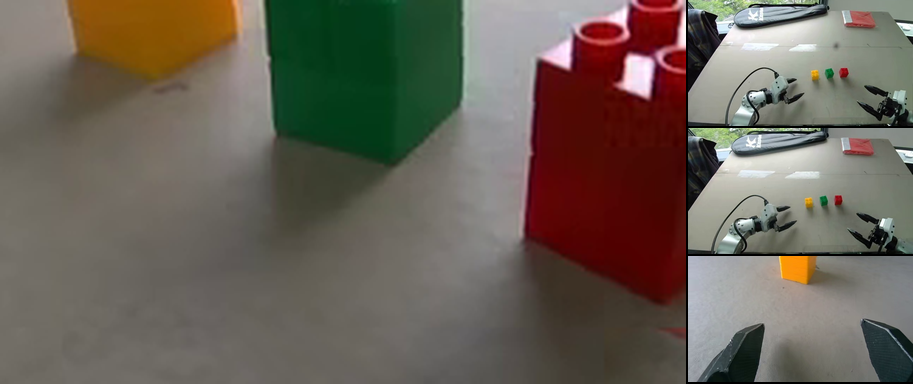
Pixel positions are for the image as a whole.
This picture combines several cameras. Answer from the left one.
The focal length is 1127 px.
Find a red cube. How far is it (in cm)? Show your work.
Position in the image: (656, 139)
Opposite edges: (620, 285), (680, 3)
Size in pixels = √((680 - 620)² + (285 - 3)²) = 288 px
Physical size ≈ 5.0 cm
Distance from the camera = focal length · physical size / size in pixels = 1127 · 5.0 / 288 = 19.6 cm
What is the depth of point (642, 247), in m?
0.192
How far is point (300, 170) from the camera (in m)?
0.242
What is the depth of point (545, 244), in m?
0.210
